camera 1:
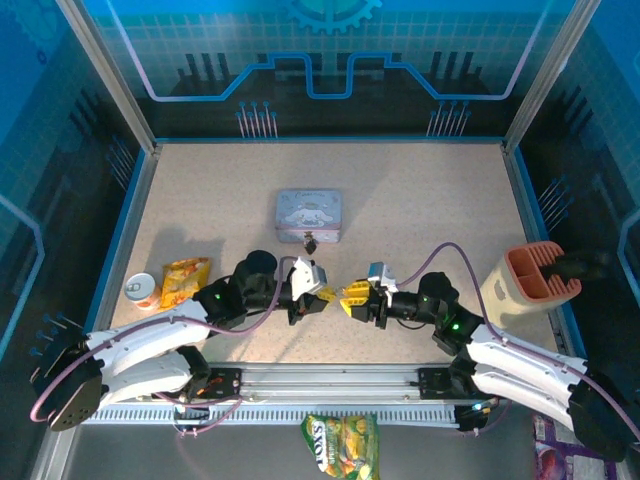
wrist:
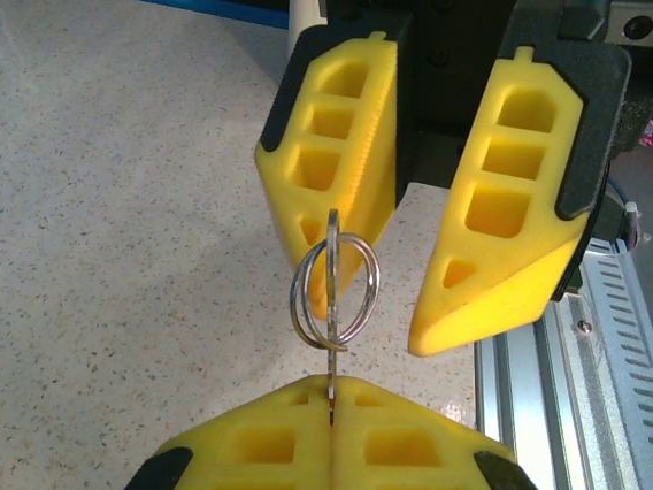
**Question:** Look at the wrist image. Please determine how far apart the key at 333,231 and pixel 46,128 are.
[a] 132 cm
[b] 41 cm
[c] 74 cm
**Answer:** b

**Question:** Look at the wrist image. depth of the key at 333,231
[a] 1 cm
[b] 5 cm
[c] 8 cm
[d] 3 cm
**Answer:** c

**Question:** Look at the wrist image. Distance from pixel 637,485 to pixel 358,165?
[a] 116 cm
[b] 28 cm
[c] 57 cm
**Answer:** b

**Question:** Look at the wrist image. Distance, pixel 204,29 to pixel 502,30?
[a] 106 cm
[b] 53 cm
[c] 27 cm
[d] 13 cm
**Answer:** b

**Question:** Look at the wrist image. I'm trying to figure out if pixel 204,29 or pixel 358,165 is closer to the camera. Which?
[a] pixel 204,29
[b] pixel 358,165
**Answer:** b

